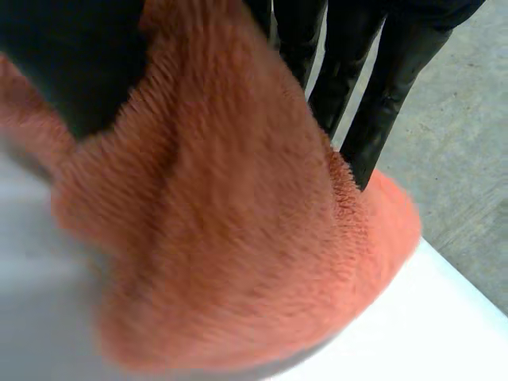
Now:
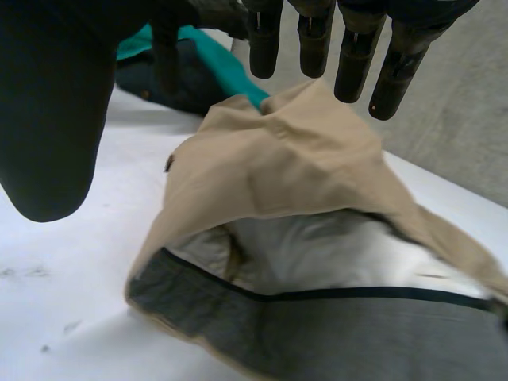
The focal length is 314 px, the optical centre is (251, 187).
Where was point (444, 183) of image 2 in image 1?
[477, 294]
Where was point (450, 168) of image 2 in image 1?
[488, 278]
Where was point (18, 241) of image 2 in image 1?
out of view
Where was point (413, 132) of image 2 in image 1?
[454, 216]
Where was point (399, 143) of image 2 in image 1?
[431, 223]
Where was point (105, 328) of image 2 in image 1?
out of view
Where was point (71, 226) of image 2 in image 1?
out of view
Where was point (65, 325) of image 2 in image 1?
out of view
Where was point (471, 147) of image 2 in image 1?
out of view
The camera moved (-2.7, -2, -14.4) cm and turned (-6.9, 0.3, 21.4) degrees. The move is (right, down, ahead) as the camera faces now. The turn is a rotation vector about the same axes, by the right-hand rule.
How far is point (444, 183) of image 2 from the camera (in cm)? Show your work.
Same point in image 1: (477, 294)
Lens distortion: small
Without the rotation = (477, 294) rotated by (6.9, -0.3, -21.4) degrees = (487, 167)
Disparity in x = 487 − 444 = 43 px
Pixels from centre = 487 − 251 = 236 px
Depth = (focal length × move right − pixels from centre × move ahead) / disparity = (314 × (-2.7) − 236 × (-14.4)) / 43 = (-847.8 − (-3398.4)) / 43 = 2550.6 / 43 = 59.3 cm
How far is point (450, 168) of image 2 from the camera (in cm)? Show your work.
Same point in image 1: (488, 278)
Lens distortion: small
Without the rotation = (488, 278) rotated by (6.9, -0.3, -21.4) degrees = (493, 149)
Disparity in x = 493 − 450 = 43 px
Pixels from centre = 493 − 251 = 242 px
Depth = (focal length × move right − pixels from centre × move ahead) / disparity = (314 × (-2.7) − 242 × (-14.4)) / 43 = (-847.8 − (-3484.8)) / 43 = 2637 / 43 = 61.3 cm
